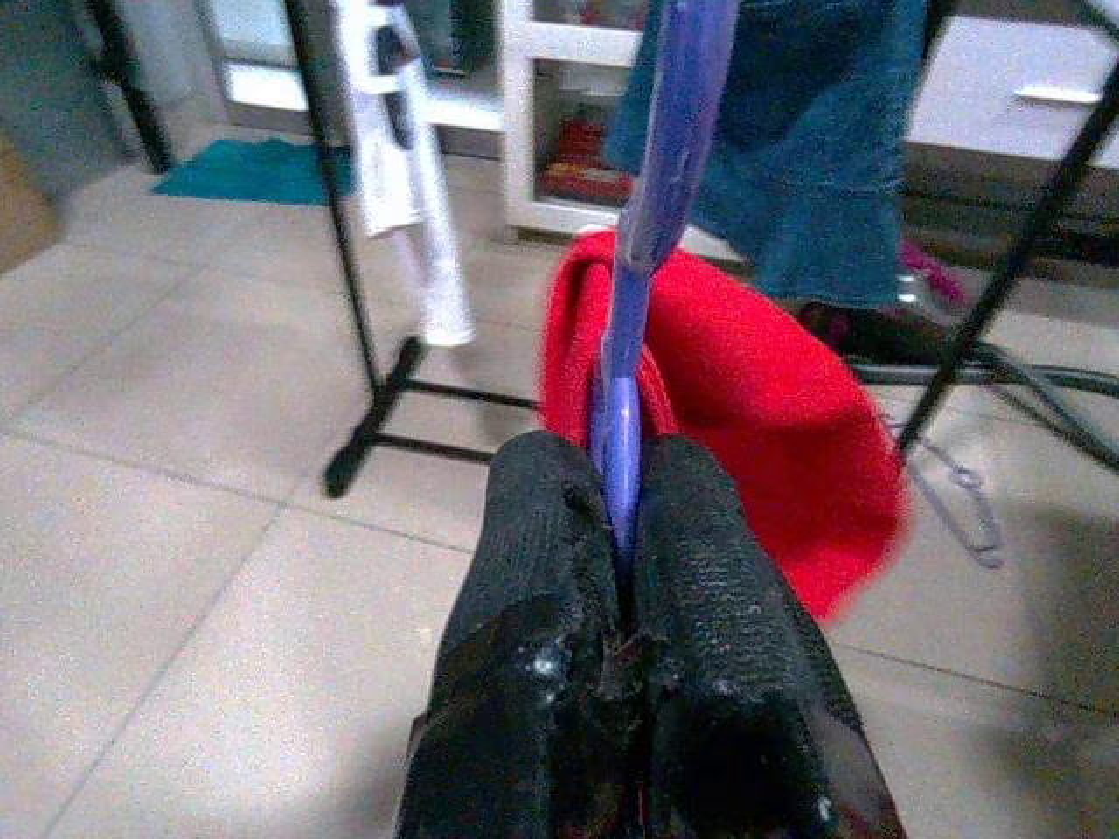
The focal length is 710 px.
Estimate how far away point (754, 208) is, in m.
0.746
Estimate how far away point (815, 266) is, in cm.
68.8
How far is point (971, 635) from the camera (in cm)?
88.9
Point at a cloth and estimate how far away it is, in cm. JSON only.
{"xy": [798, 193], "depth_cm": 68.0}
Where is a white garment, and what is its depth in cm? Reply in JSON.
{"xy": [403, 184], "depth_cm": 70.4}
